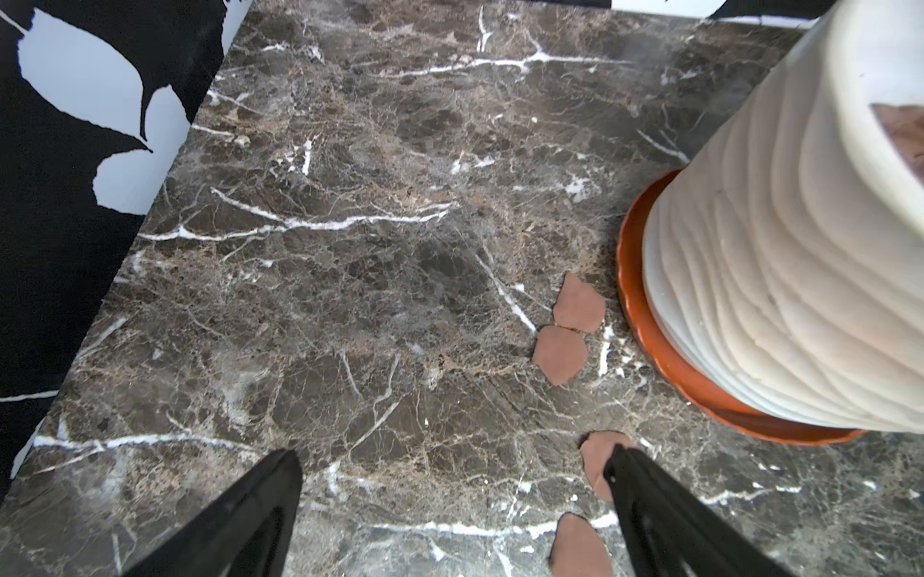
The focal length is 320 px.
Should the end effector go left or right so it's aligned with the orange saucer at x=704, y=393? right
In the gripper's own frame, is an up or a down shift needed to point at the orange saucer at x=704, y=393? down
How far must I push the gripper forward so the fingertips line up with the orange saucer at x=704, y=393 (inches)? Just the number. 4.2
